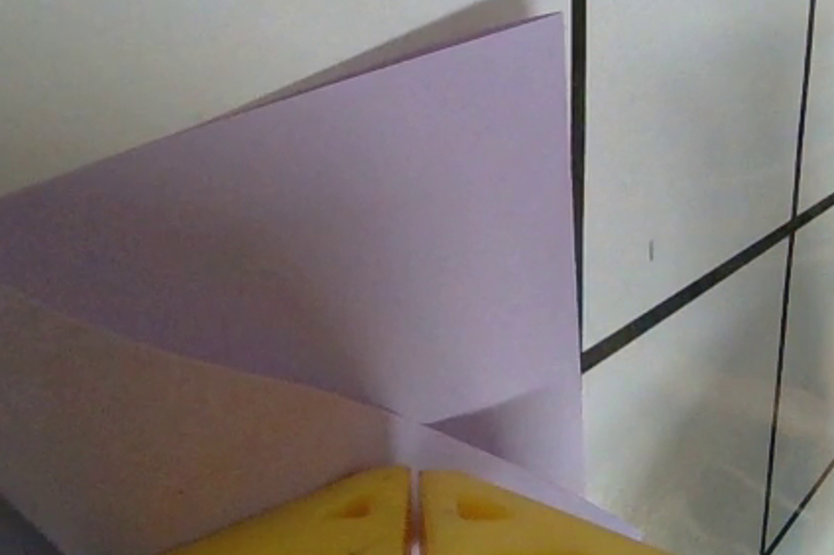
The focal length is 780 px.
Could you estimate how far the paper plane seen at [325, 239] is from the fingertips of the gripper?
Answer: 1.4 in
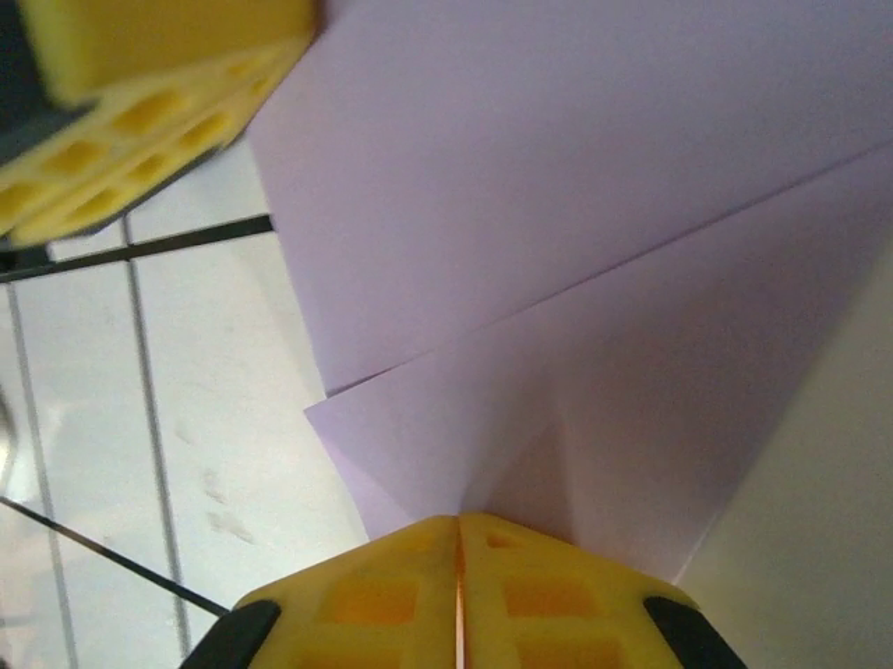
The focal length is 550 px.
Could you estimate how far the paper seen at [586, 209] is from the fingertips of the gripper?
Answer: 2.3 in
